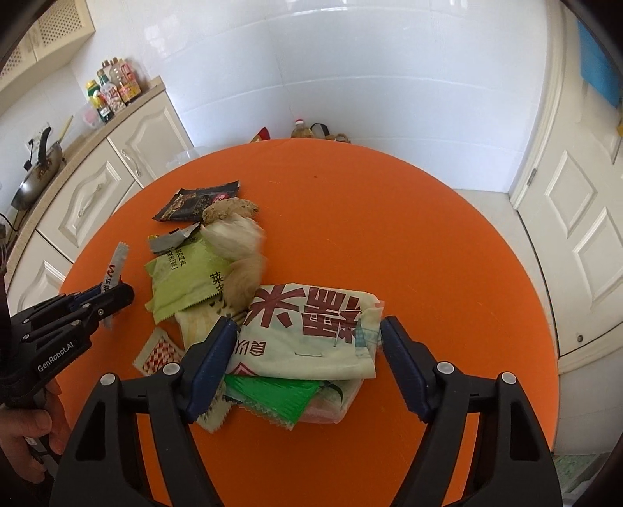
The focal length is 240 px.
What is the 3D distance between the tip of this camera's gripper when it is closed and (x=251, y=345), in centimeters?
4.0

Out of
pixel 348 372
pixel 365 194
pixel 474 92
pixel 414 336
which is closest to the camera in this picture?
pixel 348 372

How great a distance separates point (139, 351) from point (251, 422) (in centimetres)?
10.8

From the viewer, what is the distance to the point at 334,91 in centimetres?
77.6

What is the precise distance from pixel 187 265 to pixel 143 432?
0.136m

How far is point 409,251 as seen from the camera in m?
0.151

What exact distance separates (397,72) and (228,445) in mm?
1059

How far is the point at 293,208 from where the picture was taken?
19.3 centimetres

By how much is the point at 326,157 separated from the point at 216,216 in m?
0.123

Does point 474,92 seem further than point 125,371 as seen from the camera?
Yes

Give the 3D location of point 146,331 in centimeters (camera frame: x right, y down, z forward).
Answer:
(-12.7, 5.9, 15.5)

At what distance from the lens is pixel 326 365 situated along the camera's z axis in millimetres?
91

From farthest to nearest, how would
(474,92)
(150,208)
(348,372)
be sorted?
(474,92) → (150,208) → (348,372)

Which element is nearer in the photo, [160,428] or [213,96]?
[160,428]

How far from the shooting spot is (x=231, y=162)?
0.846 ft

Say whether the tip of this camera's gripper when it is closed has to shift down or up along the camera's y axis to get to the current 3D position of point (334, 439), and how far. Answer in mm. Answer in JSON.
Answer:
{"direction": "down", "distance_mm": 59}

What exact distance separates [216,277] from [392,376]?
12.0 centimetres

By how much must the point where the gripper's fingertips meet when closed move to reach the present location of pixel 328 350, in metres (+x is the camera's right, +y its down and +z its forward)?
(0.009, 0.003, -0.033)

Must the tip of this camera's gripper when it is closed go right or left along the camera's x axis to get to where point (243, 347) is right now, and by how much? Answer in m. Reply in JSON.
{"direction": "left", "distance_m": 0.028}

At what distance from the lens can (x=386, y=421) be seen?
3.91 inches

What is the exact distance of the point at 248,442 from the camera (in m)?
0.105

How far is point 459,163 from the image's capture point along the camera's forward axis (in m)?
0.943

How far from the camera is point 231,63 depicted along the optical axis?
69.0cm

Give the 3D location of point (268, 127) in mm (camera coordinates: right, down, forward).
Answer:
(-165, -576, 949)

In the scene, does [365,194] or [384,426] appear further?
[365,194]

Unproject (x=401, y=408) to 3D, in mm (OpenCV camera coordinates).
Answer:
(51, 80, 102)

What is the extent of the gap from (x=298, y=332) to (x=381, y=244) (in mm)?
89
